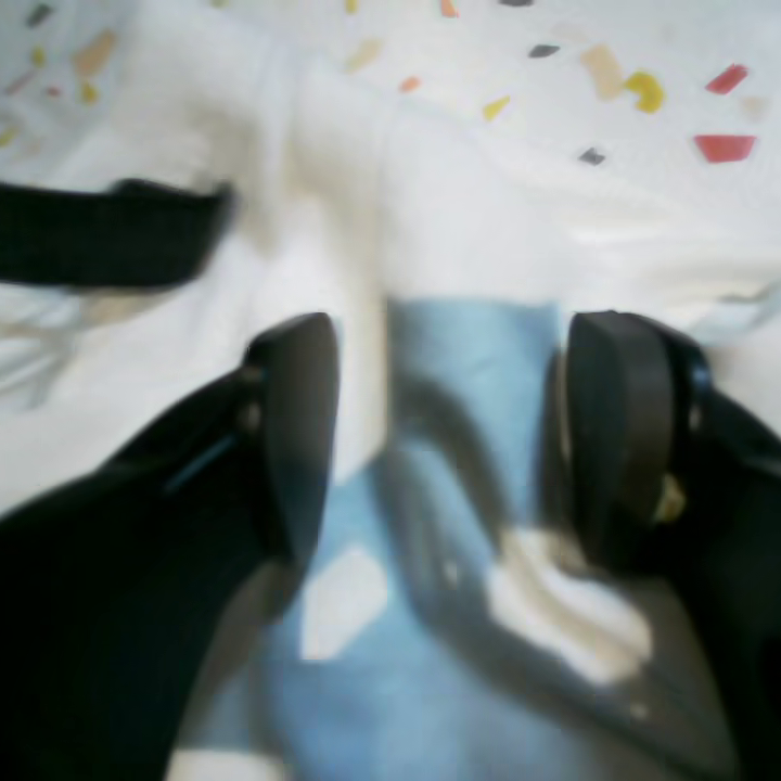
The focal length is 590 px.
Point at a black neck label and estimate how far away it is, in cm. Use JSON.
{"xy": [98, 234], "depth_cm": 16.0}
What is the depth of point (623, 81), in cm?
14.4
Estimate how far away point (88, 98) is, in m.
0.19
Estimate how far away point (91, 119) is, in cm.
18.4
